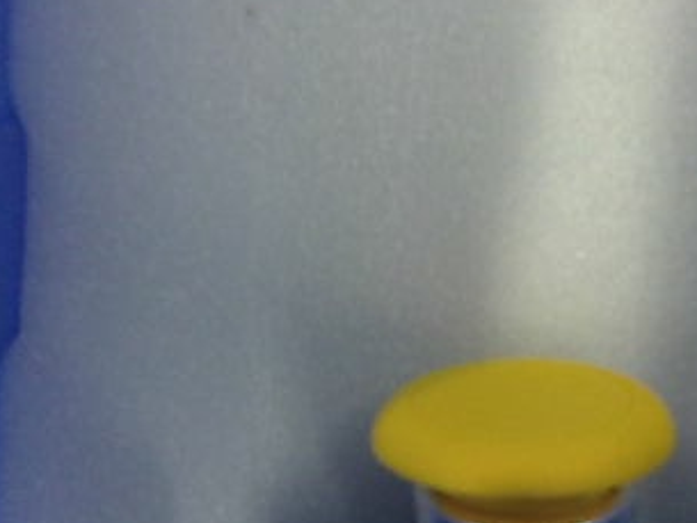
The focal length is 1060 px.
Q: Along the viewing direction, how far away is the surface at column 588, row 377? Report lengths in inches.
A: Depth: 6.0 inches.
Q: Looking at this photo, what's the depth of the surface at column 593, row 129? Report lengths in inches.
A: Roughly 5.9 inches.
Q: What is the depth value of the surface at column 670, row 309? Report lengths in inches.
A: That's 6.0 inches.
